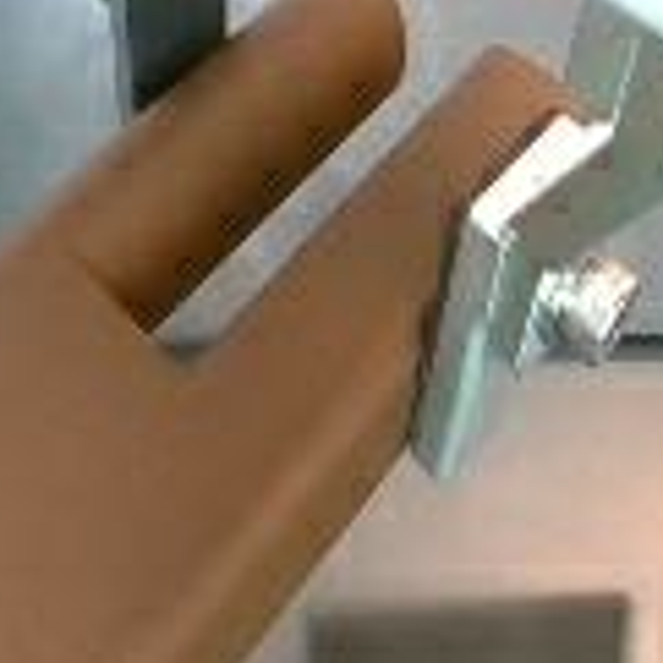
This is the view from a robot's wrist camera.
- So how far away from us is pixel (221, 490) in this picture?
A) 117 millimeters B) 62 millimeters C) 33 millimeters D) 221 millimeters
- A) 117 millimeters
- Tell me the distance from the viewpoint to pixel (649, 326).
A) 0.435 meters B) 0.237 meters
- A) 0.435 meters
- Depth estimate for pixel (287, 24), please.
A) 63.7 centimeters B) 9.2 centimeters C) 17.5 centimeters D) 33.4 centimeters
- C) 17.5 centimeters
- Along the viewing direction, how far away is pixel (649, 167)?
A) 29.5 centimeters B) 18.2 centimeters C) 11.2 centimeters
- C) 11.2 centimeters
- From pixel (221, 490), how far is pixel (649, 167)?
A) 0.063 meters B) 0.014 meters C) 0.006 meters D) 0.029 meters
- A) 0.063 meters
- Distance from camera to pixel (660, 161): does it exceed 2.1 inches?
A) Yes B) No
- A) Yes
